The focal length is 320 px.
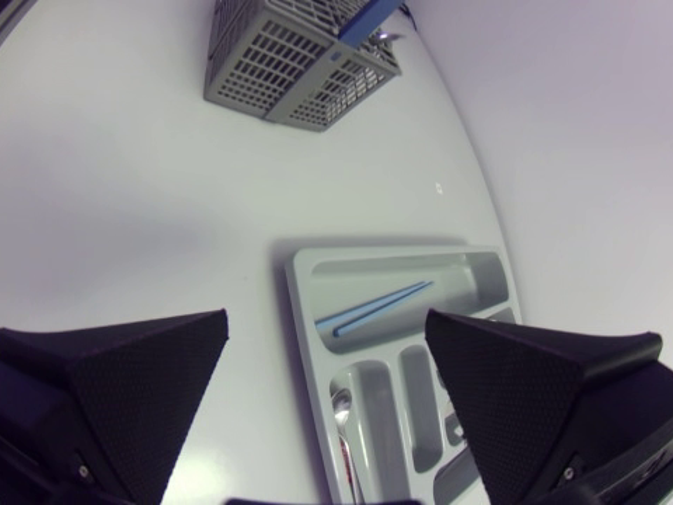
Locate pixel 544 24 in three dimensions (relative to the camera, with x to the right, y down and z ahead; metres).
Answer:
(0.541, -0.573, 0.526)

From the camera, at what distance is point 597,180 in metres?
0.485

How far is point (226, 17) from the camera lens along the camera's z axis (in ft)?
0.786

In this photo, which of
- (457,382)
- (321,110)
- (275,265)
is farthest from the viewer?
(321,110)

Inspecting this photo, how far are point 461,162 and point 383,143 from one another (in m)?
0.279

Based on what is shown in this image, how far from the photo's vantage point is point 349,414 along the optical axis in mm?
249

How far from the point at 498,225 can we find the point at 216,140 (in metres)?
0.618

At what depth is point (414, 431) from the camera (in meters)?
0.273

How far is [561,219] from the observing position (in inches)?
21.93

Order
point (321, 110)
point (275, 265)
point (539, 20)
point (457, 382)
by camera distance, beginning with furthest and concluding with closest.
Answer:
point (539, 20) → point (321, 110) → point (275, 265) → point (457, 382)

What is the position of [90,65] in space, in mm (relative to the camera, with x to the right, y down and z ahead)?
(-213, -159, 177)

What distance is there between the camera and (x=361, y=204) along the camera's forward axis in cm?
34.8

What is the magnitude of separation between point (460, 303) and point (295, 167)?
294 mm

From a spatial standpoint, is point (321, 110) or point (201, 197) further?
point (321, 110)

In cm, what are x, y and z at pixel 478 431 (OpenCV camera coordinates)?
(3.6, 4.6, 6.6)

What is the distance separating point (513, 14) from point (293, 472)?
3.415ft

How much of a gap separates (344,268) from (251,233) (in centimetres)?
8.4

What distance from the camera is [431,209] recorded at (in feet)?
1.485

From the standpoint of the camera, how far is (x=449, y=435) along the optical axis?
0.286 m

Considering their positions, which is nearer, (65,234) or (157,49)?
(65,234)

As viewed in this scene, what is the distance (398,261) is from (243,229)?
0.151 metres

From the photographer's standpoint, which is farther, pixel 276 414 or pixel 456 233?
pixel 456 233

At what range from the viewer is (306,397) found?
0.763ft
